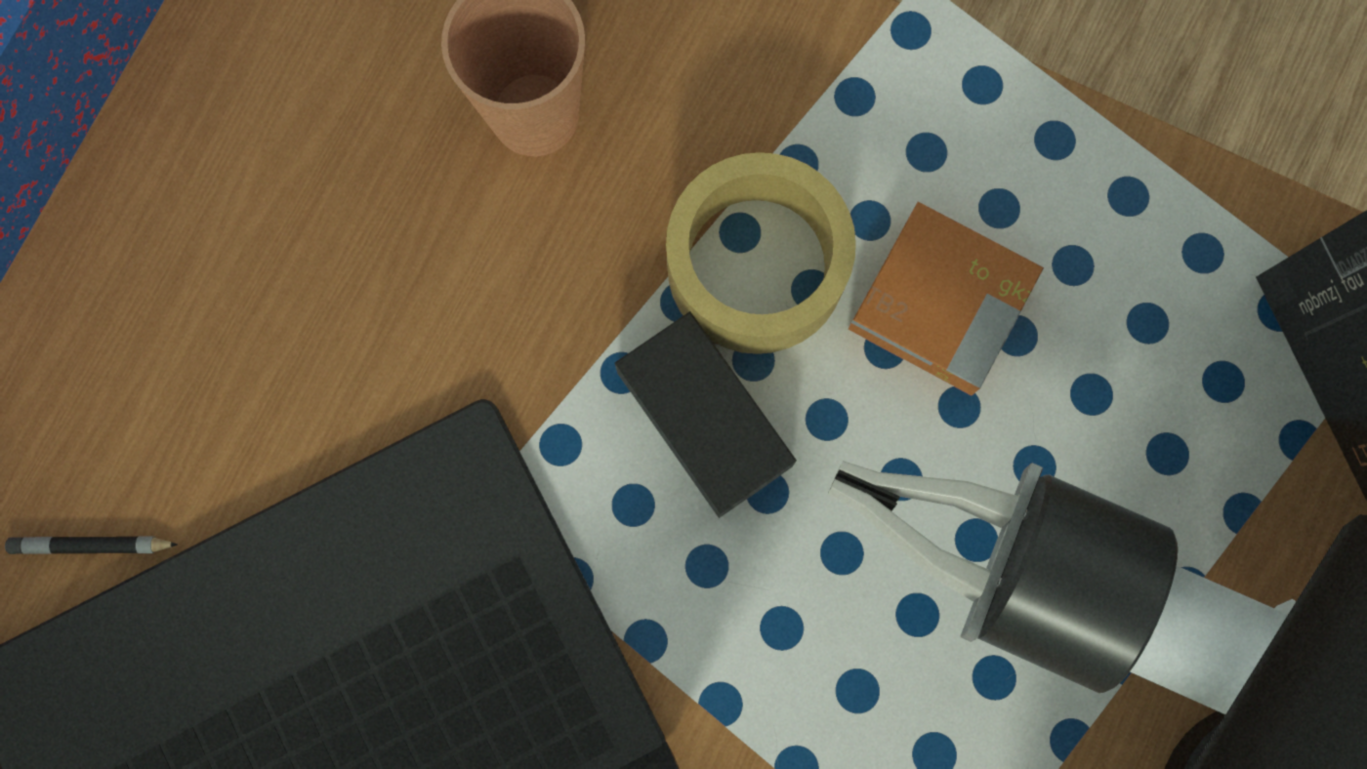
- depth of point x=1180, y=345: 78.8 cm
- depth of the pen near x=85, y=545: 76.3 cm
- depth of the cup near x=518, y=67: 80.0 cm
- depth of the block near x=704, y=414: 74.6 cm
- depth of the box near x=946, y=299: 76.6 cm
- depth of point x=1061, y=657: 61.9 cm
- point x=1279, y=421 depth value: 78.1 cm
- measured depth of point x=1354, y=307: 70.7 cm
